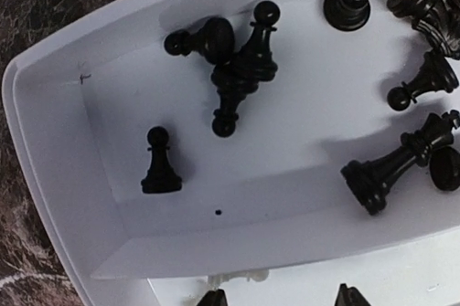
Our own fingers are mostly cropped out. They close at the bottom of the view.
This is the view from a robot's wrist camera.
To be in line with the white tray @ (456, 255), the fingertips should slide 0.074 m right.
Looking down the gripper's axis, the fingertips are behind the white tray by 0.019 m.
